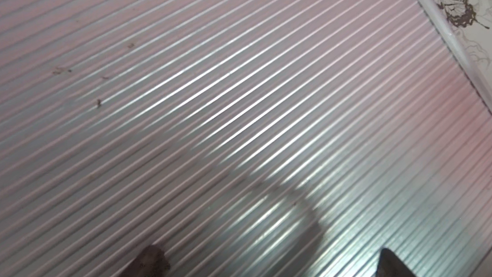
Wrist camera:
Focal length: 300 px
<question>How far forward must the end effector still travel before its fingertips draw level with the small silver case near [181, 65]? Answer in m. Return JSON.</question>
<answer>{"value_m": 0.05}</answer>
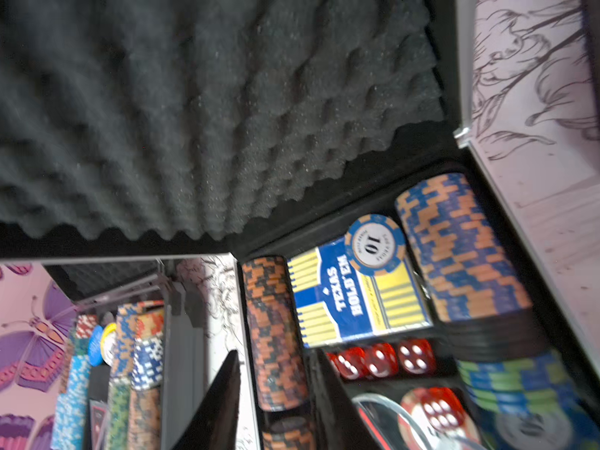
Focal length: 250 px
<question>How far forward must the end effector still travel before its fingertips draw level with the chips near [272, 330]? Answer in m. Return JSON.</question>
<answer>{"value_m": 0.08}</answer>
